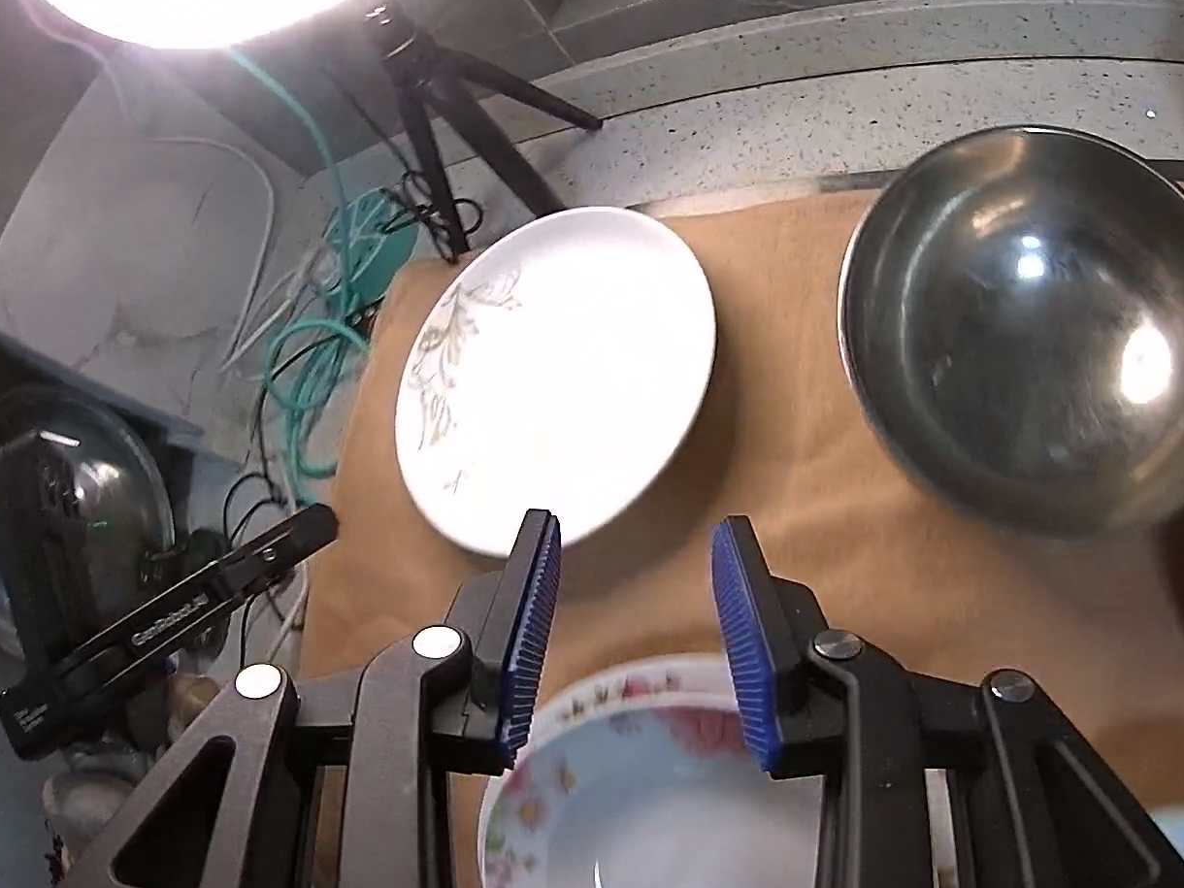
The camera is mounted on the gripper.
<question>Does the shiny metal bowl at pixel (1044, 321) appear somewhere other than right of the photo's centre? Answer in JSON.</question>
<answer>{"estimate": "no"}</answer>
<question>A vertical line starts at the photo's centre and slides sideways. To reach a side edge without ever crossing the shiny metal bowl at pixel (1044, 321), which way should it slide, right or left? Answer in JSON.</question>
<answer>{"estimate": "left"}</answer>
